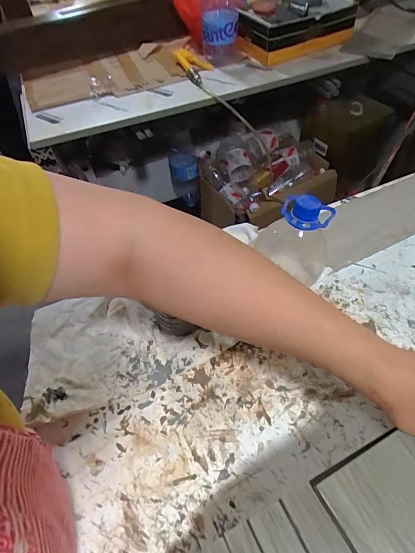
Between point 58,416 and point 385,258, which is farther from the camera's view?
point 385,258

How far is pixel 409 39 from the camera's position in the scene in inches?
38.57

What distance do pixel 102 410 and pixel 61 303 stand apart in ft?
0.608

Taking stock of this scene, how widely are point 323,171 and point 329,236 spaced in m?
0.913

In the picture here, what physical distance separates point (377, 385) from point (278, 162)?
3.845 feet

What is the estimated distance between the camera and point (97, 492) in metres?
0.347

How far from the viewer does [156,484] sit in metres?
0.349

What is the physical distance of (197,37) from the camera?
46.13 inches

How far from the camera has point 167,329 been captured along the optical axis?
0.459 meters

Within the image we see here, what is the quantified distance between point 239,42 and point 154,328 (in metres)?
1.021

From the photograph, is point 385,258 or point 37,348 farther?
point 385,258

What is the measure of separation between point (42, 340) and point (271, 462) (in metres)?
0.323

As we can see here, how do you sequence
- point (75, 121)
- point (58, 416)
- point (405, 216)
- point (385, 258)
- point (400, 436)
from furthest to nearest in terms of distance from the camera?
point (75, 121), point (405, 216), point (385, 258), point (58, 416), point (400, 436)

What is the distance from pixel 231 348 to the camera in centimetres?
43.4

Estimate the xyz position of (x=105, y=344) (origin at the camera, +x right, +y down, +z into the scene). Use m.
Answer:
(-0.133, 0.089, 0.452)

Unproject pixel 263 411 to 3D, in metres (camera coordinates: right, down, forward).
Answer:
(0.062, 0.150, 0.387)

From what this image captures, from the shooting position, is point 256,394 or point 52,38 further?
point 52,38

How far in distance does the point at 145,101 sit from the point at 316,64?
1.699 feet

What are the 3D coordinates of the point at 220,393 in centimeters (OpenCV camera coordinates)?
(1.5, 13.5, 40.1)

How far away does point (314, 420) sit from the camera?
0.378 m

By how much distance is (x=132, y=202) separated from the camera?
0.774 feet

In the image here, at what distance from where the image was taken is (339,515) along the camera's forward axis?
223 millimetres

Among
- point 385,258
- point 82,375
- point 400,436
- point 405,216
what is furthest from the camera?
point 405,216
